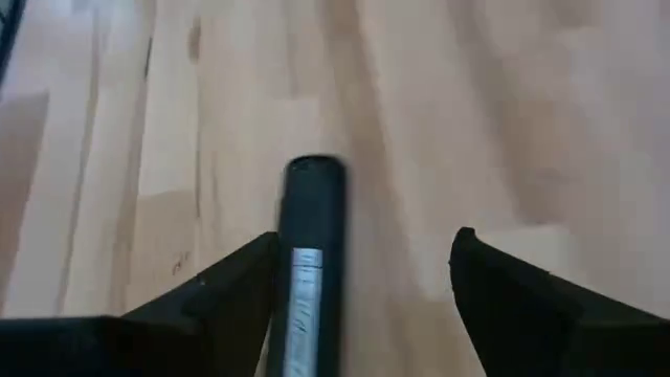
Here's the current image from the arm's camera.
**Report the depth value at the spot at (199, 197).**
That's 22.9 centimetres.

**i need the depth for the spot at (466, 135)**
Roughly 21.9 centimetres.

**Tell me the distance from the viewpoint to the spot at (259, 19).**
The spot at (259, 19) sits about 28.3 centimetres away.

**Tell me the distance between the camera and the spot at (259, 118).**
The depth is 24.6 centimetres.

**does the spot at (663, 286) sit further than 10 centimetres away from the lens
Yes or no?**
Yes

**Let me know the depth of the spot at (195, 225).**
Maybe 22.2 centimetres.

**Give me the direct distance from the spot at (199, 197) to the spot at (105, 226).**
Estimated: 6.9 centimetres.

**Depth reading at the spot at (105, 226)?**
Roughly 23.0 centimetres.

